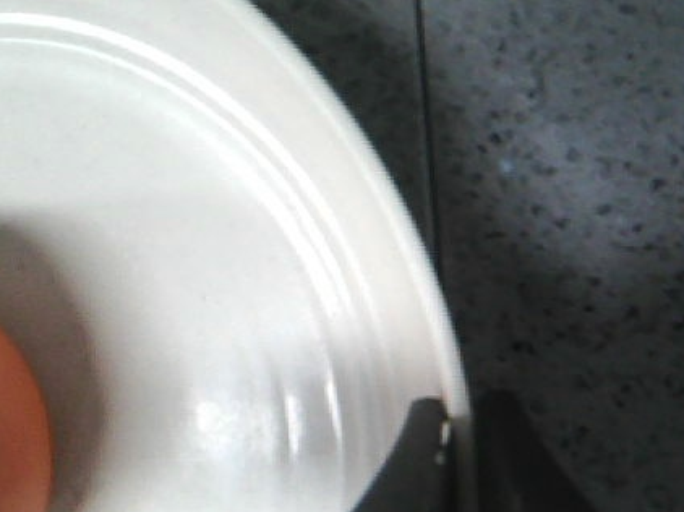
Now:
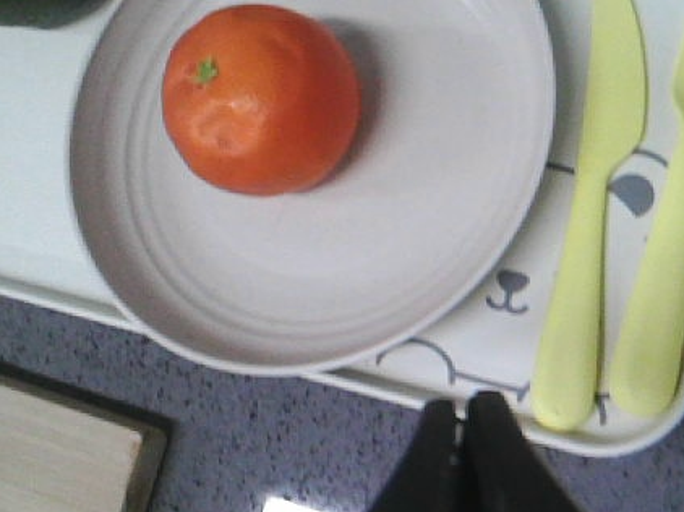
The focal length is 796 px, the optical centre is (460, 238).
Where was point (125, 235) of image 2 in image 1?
out of view
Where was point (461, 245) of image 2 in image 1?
out of view
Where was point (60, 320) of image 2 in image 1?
out of view
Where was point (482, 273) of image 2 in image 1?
out of view
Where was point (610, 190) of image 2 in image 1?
out of view
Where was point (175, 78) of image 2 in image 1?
out of view
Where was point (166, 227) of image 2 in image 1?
out of view
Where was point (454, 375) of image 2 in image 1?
out of view
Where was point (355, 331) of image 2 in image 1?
out of view
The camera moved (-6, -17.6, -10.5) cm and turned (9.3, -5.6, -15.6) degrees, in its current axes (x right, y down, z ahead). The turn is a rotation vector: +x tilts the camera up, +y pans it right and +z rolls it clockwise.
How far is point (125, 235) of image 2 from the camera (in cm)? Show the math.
In image 1: out of view, so can't triangulate
Depth ≈ 32.2 cm
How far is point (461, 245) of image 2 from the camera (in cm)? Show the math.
In image 1: out of view, so can't triangulate
Depth ≈ 30.1 cm
